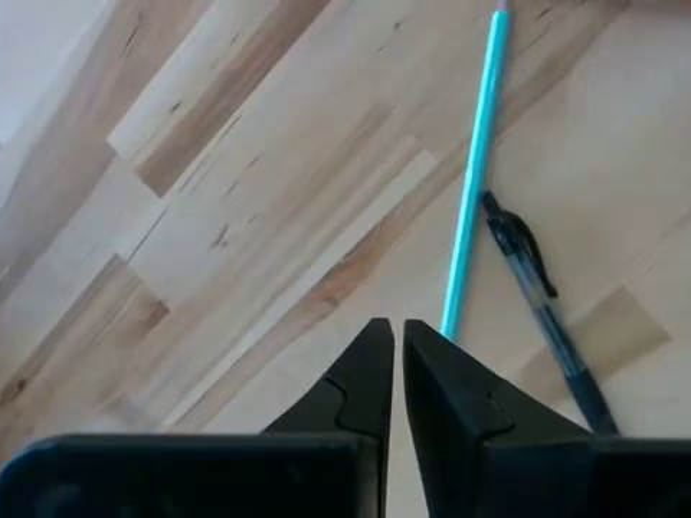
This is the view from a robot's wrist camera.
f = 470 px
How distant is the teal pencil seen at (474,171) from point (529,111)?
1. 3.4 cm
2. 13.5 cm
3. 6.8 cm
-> 1
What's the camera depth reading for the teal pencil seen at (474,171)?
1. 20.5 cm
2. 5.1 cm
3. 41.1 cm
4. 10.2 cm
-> 1
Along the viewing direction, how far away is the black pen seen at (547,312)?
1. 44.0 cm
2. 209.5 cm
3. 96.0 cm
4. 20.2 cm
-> 4
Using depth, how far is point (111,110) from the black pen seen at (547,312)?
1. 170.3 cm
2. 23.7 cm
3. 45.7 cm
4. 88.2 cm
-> 2
